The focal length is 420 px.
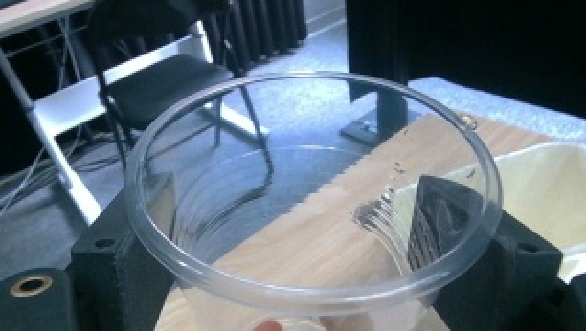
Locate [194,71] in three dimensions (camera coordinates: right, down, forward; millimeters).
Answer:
(-325, -306, 1358)

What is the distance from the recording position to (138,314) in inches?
3.04

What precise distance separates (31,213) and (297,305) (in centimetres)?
187.9

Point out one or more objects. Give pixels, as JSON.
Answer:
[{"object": "clear plastic cup", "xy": [311, 299]}]

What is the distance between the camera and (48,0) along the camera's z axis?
1165mm

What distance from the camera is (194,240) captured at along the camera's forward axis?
123 mm

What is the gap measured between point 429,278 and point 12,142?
211.2 cm

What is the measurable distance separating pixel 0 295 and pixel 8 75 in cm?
163.7

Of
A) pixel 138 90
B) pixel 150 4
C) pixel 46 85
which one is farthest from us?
pixel 46 85

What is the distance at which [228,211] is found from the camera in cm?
14.3

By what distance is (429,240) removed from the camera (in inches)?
3.95

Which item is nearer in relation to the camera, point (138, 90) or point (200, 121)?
point (200, 121)

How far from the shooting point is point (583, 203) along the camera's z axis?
11.99 inches

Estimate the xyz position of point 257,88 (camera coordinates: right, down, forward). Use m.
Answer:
(-0.010, -0.022, 0.119)

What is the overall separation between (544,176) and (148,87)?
3.988 feet

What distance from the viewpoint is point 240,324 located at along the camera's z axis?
6.9 centimetres

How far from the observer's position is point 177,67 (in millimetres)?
1408
